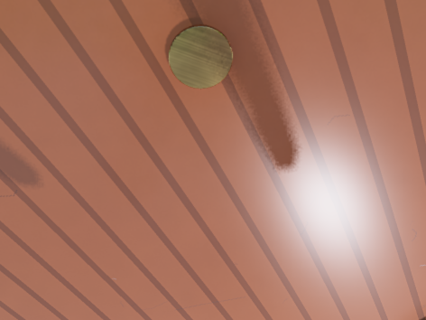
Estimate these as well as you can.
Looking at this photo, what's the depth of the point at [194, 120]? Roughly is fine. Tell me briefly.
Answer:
Approximately 5 inches.
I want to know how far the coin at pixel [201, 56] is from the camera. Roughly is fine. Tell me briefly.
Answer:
It's about 5 inches away.
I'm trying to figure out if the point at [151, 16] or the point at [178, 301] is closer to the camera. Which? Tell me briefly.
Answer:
Looks like the point at [151, 16].
